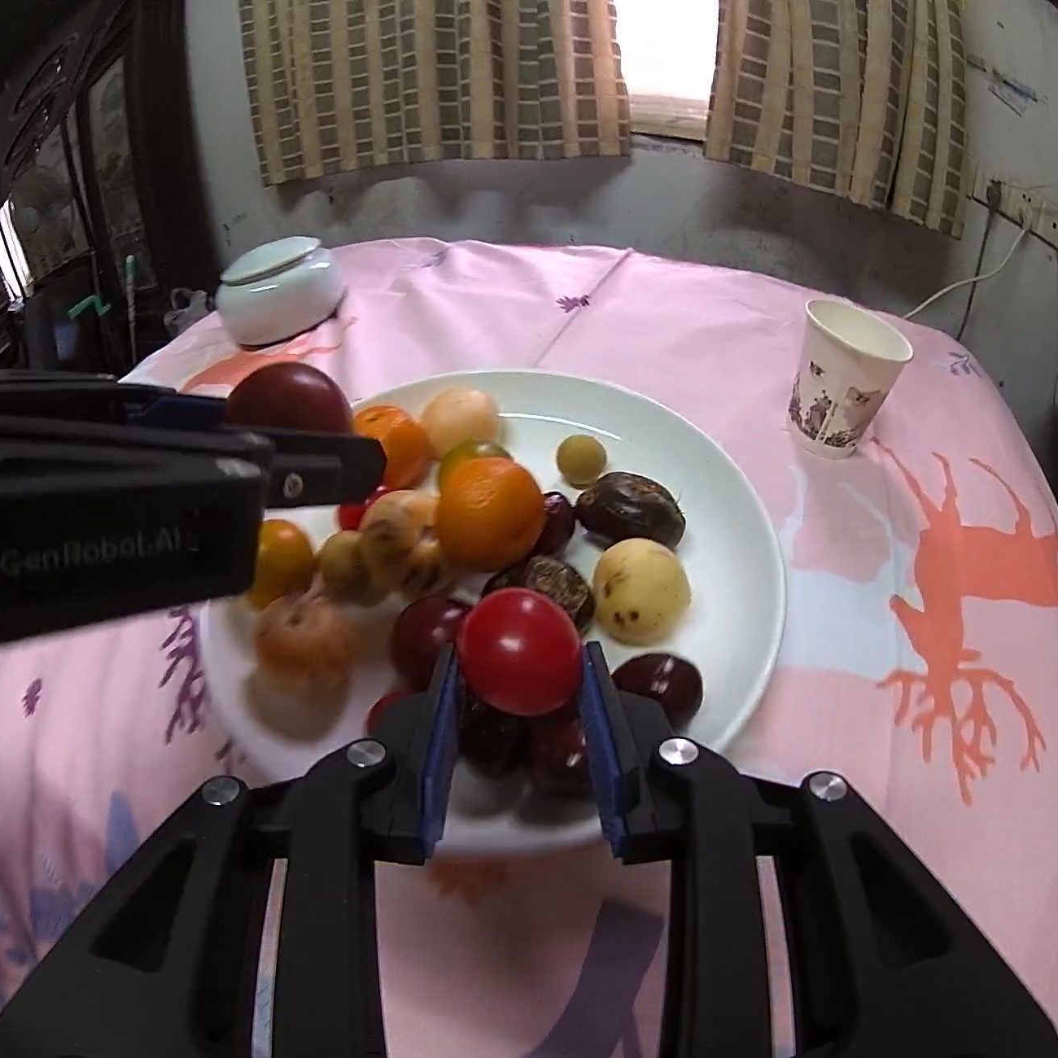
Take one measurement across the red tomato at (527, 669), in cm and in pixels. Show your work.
Actual size ≈ 3.1 cm
Edge pixels: (496, 591), (545, 713)
Size in pixels = √((545 - 496)² + (713 - 591)²) = 131 px
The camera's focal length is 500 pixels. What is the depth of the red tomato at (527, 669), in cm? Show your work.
Distance = focal length · actual size / size in pixels = 500 · 3.1 / 131 = 11.8 cm
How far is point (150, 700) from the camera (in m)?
0.189
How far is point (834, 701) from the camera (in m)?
0.170
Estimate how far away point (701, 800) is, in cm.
6.4
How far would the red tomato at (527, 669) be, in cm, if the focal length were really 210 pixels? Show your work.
Distance = focal length · actual size / size in pixels = 210 · 3.1 / 131 = 5.0 cm
